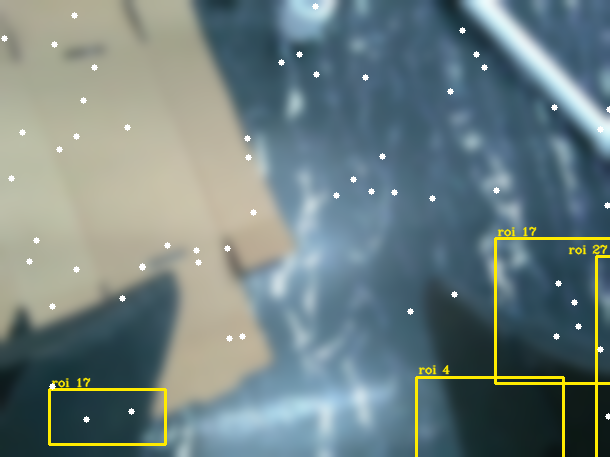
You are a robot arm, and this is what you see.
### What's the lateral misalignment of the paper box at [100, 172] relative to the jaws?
For the paper box at [100, 172]: 150 millimetres to the left.

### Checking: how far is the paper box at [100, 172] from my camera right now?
I'd estimate 304 millimetres.

